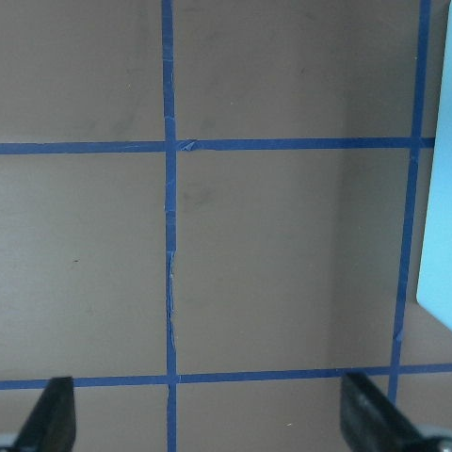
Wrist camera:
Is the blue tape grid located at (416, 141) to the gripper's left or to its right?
Right

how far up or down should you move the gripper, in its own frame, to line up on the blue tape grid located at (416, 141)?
109 millimetres up

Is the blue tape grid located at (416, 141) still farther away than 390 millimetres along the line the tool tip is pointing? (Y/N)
N

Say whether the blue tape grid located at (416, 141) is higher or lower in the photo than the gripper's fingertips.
Higher

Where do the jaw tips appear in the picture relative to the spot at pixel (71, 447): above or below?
Above

